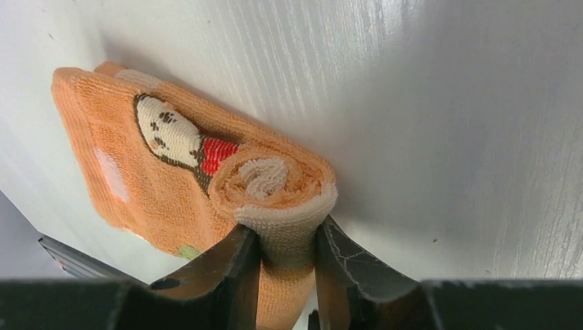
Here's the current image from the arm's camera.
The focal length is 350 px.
**distance camera the point at (531, 9)**
Roughly 0.078 m

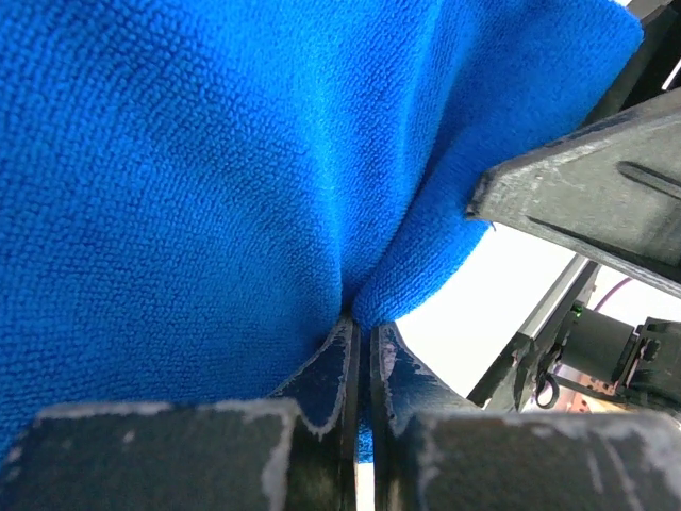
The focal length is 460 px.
**distance camera the point at (140, 62)**
Roughly 0.067 m

